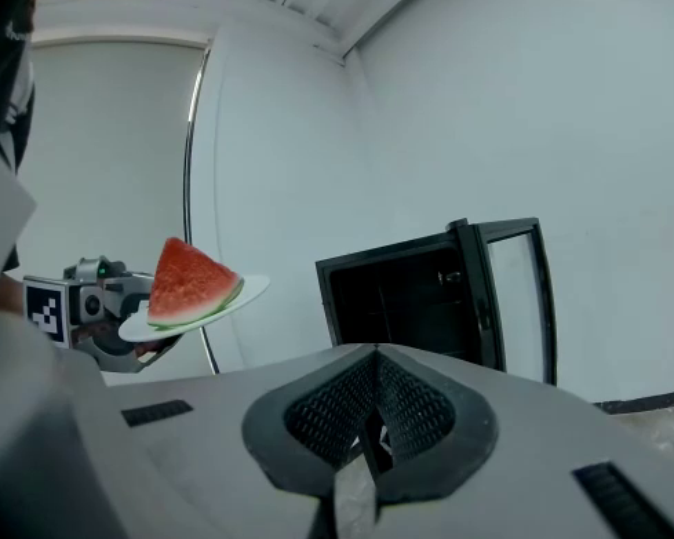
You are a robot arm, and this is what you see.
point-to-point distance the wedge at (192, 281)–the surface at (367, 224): 1.13 metres
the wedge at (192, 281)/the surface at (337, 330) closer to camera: the wedge at (192, 281)
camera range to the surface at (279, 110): 0.94 metres
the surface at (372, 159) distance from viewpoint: 1.22 metres
